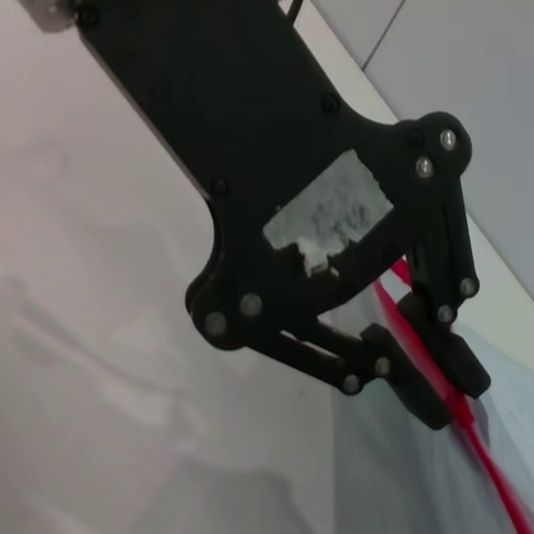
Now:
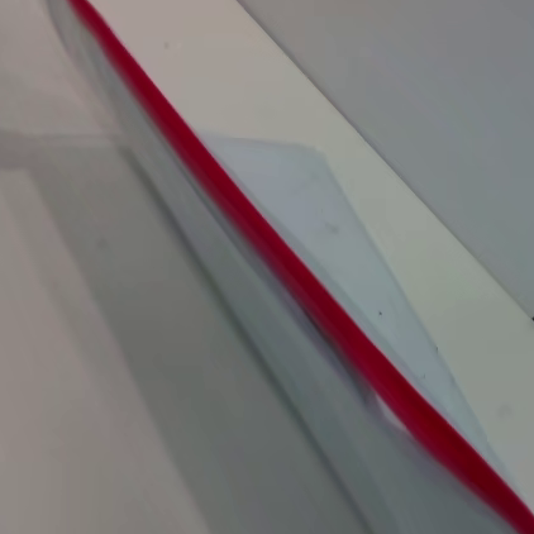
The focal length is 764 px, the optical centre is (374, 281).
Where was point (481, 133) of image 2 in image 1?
out of view
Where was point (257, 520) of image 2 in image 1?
out of view
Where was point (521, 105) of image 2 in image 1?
out of view
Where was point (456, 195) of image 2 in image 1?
out of view
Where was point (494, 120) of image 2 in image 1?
out of view
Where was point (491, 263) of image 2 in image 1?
out of view
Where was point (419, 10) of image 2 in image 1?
out of view
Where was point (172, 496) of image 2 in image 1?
out of view
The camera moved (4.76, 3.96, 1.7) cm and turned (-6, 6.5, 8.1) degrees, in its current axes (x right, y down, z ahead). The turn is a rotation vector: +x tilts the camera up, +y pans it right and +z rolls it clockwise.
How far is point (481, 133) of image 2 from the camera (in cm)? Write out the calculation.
Match in image 1: out of view, so can't triangulate
Estimated depth ~ 42.8 cm
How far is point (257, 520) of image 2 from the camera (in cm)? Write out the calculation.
Match in image 1: out of view, so can't triangulate
Estimated depth ~ 27.3 cm
